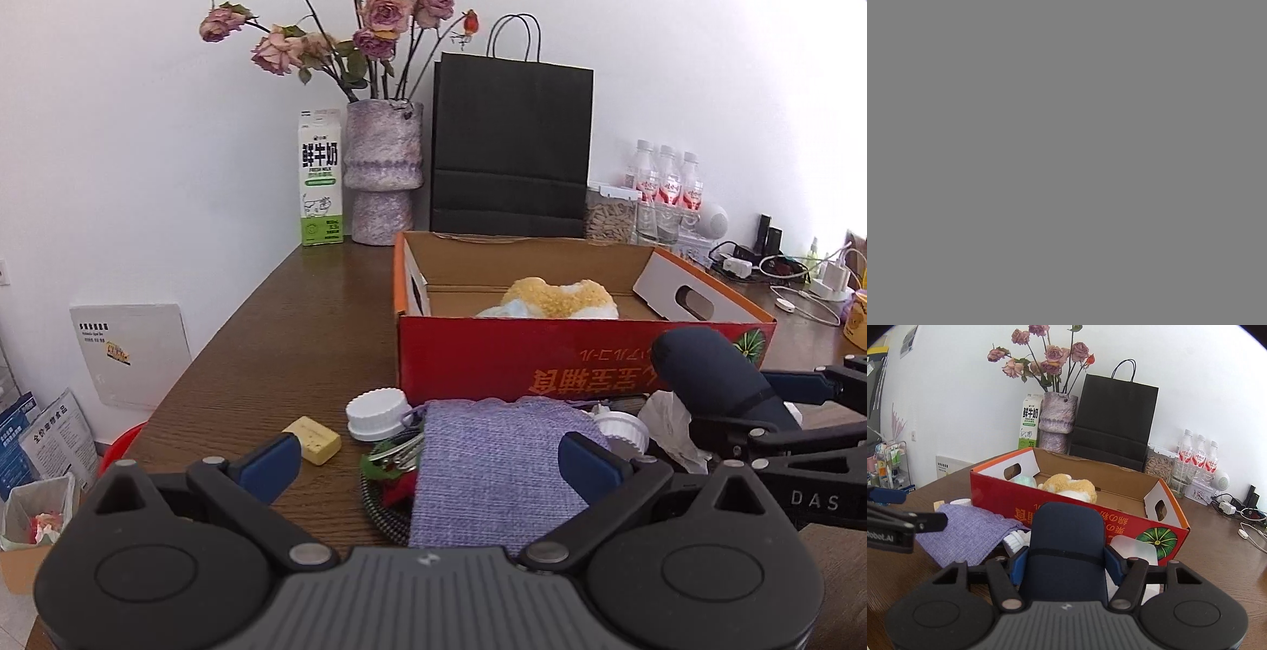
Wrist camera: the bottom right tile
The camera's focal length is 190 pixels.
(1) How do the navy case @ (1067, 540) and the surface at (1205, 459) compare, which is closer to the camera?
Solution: navy case @ (1067, 540)
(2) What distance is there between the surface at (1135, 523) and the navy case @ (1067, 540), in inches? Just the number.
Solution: 4.7
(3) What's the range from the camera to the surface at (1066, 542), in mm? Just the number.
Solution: 132
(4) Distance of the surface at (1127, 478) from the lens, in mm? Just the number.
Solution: 422
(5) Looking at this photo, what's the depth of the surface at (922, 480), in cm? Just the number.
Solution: 120.9
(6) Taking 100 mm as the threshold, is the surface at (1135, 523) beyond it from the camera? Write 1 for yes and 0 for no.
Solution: 1
